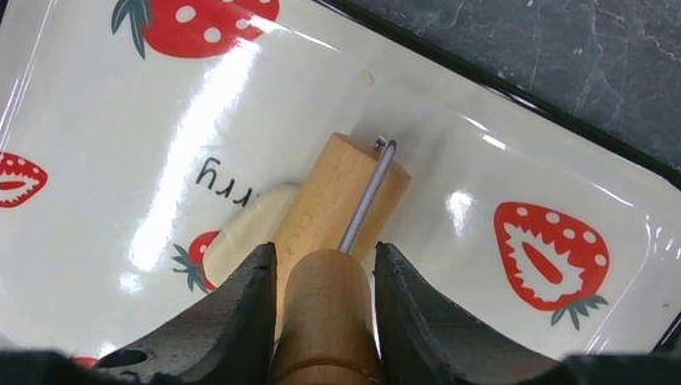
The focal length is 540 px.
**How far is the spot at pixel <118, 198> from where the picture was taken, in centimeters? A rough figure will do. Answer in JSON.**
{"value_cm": 28}

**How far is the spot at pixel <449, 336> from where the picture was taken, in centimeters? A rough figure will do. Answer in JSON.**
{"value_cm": 8}

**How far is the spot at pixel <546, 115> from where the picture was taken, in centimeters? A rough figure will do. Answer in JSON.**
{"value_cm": 24}

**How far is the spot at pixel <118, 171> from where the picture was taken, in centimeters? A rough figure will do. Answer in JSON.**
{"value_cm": 28}

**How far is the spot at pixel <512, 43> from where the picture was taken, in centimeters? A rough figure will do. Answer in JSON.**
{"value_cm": 24}

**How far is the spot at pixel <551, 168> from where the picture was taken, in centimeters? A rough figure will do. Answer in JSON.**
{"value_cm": 25}

